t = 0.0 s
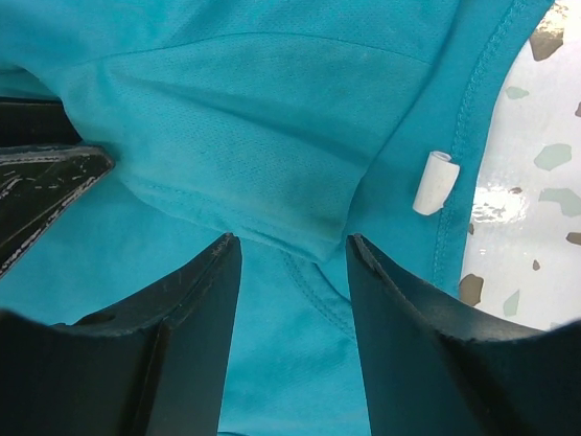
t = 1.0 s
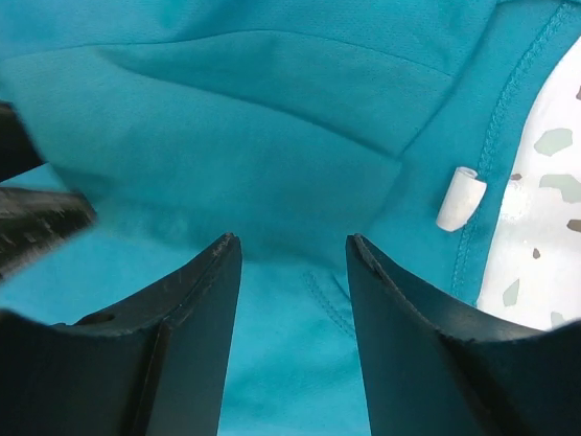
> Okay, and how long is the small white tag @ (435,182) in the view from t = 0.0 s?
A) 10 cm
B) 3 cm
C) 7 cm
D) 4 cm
B)
